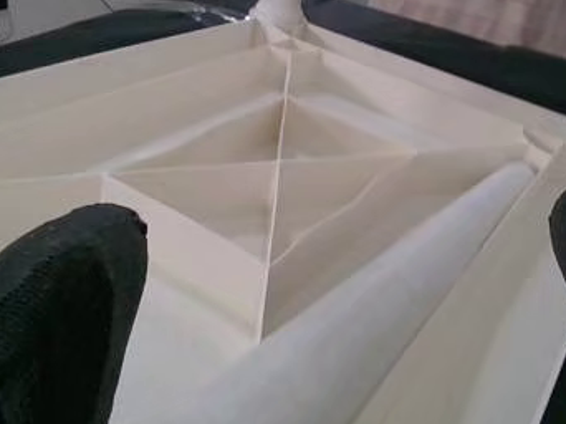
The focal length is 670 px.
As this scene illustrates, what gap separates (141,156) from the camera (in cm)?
38.4

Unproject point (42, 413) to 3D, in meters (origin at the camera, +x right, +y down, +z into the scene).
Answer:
(-0.025, 0.020, 0.072)

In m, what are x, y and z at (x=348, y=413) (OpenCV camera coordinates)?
(0.019, 0.057, 0.200)

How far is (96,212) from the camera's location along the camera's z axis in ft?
0.316

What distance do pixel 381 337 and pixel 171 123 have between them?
23.4cm

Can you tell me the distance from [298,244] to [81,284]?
0.188 m

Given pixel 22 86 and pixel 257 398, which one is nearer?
pixel 257 398

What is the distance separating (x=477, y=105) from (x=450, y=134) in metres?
0.030

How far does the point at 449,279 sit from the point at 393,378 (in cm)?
6.0

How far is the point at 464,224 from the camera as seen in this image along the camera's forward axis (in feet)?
0.974

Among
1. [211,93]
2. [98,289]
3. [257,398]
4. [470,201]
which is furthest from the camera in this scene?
[211,93]

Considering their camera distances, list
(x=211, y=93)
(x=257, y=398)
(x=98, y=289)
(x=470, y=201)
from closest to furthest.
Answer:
(x=98, y=289) → (x=257, y=398) → (x=470, y=201) → (x=211, y=93)

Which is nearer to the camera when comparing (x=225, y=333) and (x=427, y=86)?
(x=225, y=333)

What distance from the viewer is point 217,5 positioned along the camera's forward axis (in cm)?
65.8

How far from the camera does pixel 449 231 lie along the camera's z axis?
288mm

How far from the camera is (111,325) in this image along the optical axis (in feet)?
0.295

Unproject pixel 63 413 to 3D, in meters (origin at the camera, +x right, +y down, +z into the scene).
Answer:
(-0.024, 0.022, 0.077)

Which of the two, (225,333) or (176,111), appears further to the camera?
(176,111)

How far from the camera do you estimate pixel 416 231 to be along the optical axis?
0.938ft

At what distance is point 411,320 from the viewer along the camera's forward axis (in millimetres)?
236

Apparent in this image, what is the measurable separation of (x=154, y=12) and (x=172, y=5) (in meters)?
0.032

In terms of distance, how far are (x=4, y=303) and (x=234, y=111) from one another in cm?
39.4

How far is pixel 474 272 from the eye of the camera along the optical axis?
0.275m
